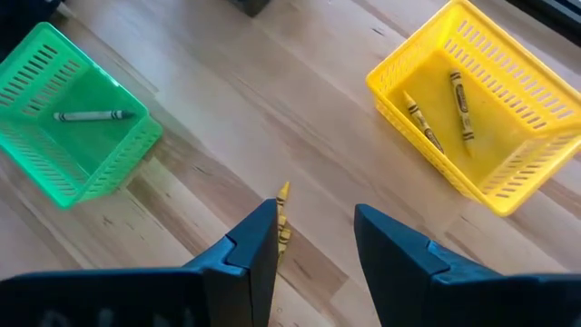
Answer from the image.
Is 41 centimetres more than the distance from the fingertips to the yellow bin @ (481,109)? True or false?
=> true
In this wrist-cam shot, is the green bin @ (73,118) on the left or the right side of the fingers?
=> left
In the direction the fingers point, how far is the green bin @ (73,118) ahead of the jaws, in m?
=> roughly 0.218 metres
